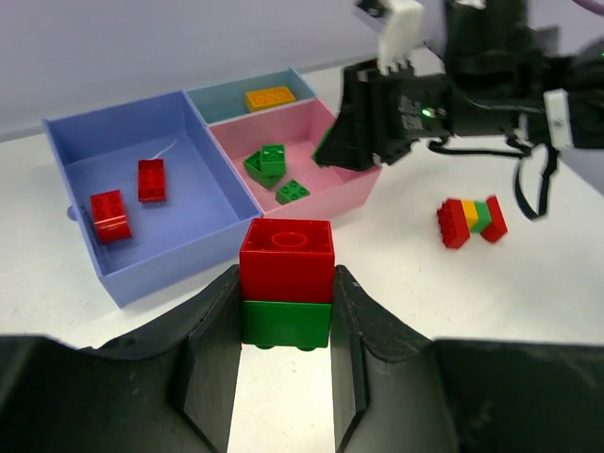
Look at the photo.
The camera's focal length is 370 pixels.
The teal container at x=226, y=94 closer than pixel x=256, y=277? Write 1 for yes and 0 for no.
0
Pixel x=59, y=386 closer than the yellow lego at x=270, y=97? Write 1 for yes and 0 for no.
1
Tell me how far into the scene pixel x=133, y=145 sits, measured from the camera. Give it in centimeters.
50.3
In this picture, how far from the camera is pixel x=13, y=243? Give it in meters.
0.404
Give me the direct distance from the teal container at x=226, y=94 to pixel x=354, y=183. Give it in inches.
9.0
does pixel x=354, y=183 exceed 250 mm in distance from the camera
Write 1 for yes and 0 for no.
1
